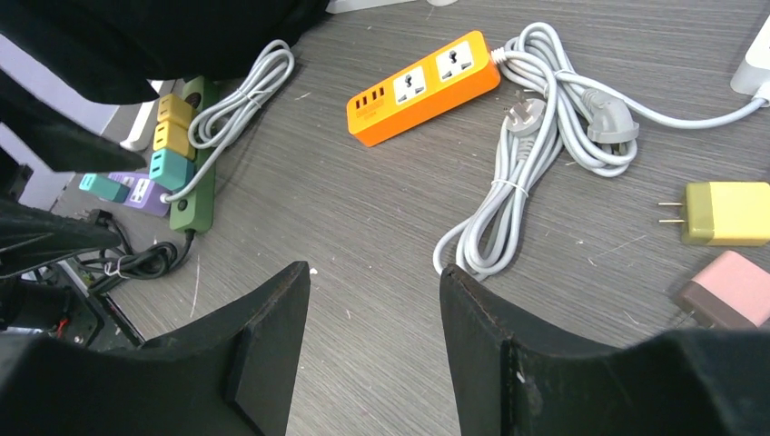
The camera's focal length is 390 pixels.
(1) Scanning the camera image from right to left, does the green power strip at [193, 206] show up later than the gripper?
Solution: yes
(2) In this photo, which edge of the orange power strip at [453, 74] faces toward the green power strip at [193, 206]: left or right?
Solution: left
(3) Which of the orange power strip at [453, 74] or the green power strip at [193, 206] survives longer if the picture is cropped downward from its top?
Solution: the green power strip
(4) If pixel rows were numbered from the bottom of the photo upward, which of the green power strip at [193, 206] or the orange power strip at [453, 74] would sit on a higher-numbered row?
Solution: the orange power strip
